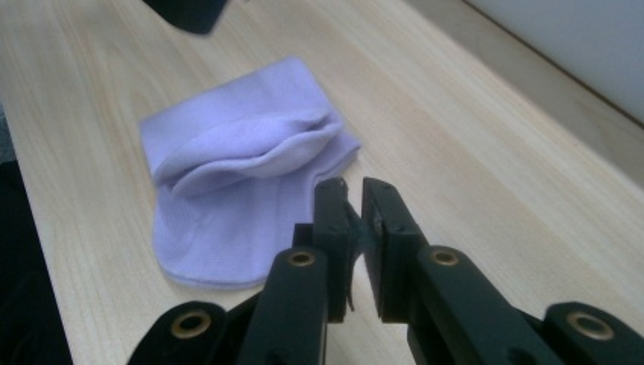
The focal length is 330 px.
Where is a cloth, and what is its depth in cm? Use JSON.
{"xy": [245, 145], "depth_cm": 13.5}
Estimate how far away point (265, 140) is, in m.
0.14
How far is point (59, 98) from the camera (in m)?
0.19
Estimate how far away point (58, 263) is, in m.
0.14
